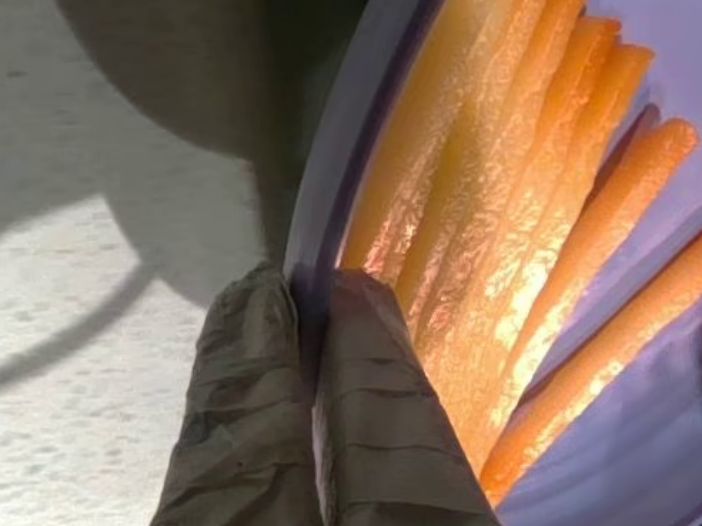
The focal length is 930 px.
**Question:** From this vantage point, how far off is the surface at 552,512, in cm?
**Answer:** Its depth is about 22.5 cm.

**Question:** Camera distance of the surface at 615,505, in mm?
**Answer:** Estimated at 234 mm.

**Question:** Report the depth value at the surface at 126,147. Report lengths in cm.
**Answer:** Approximately 23.2 cm.

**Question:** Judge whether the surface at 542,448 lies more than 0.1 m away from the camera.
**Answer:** yes

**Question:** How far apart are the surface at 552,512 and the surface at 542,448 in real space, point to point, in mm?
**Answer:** Around 32 mm.

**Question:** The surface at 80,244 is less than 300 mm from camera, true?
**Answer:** yes

